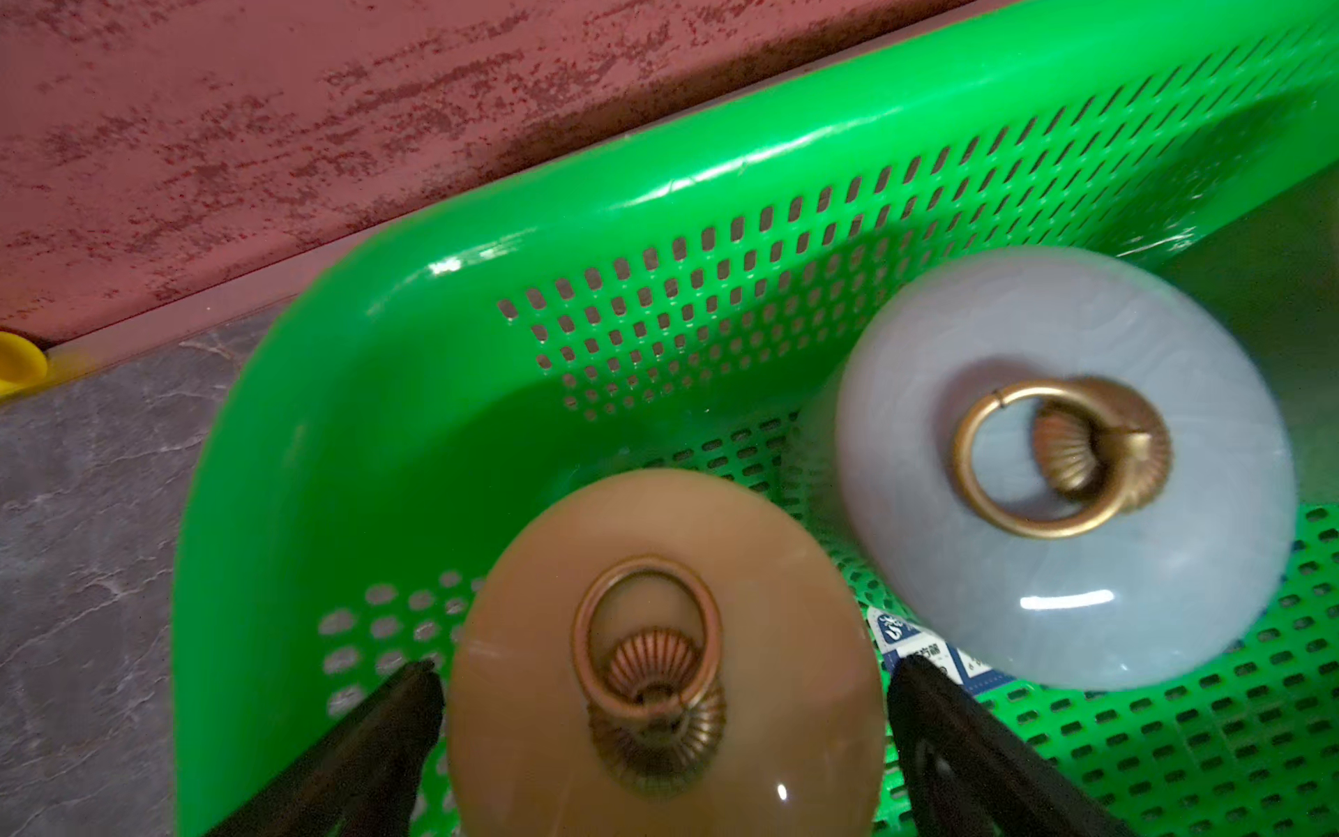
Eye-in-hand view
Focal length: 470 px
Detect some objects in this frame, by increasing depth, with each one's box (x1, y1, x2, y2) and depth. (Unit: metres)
1. light gray lidded jar: [789, 248, 1296, 690]; 0.077 m
2. green plastic basket: [174, 0, 1339, 835]; 0.126 m
3. blue white packet: [867, 608, 1015, 696]; 0.162 m

